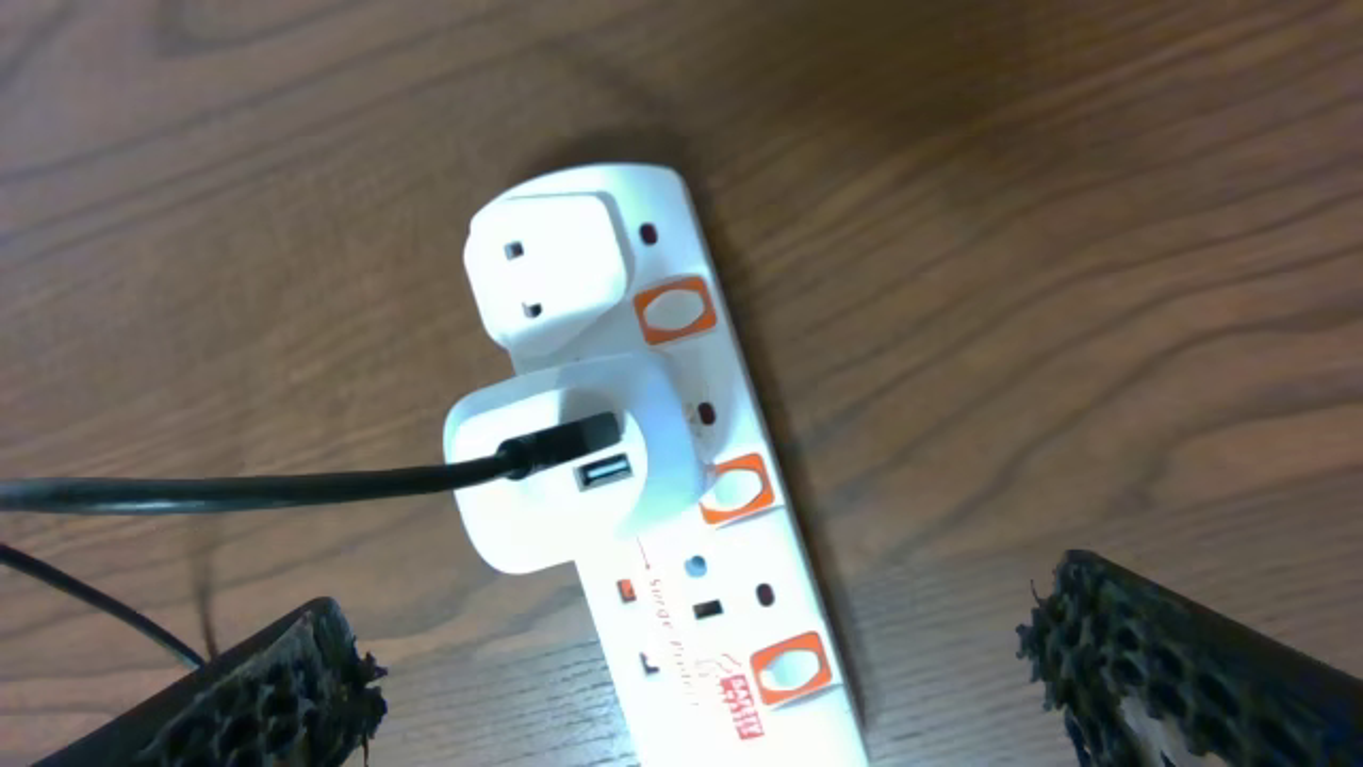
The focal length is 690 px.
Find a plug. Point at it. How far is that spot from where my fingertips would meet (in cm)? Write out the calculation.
Where the fingertips would meet: pixel (673, 634), depth ≈ 9.5 cm
Plug: pixel (546, 267), depth ≈ 20.3 cm
Forward = object depth - fingertip depth = 20.3 - 9.5 = 10.8 cm
Right of the fingertips ≈ -3.8 cm
Down from the fingertips ≈ -6.8 cm
Total distance = sqrt(forward^2 + right^2 + down^2) = sqrt(10.8^2 + (-3.8)^2 + (-6.8)^2) = 13.3 cm
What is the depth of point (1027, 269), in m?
0.21
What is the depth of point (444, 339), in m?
0.24
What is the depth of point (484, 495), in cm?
18.1
